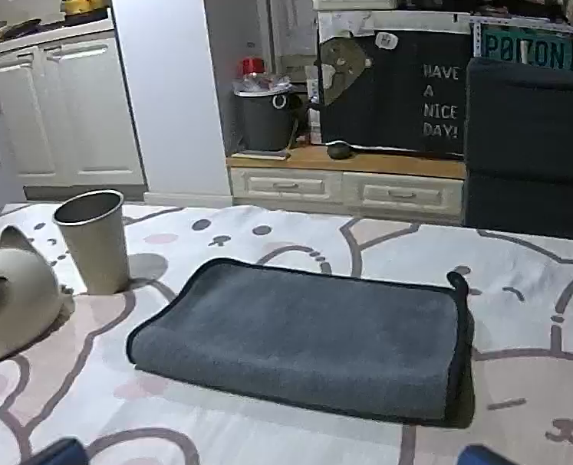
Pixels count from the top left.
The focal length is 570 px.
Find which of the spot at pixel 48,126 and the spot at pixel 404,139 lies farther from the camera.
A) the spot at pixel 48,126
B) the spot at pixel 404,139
A) the spot at pixel 48,126
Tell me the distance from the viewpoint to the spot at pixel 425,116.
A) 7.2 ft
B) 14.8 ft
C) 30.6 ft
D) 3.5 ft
A) 7.2 ft
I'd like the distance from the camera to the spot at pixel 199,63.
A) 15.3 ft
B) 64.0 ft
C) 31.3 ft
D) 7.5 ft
D) 7.5 ft
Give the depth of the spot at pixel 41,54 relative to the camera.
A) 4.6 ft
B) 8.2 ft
B) 8.2 ft
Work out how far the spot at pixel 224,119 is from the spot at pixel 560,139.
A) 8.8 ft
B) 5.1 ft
B) 5.1 ft
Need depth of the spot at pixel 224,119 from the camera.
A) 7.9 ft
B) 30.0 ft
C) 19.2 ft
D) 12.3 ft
A) 7.9 ft
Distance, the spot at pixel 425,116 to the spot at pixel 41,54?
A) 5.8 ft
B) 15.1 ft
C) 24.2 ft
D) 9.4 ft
A) 5.8 ft
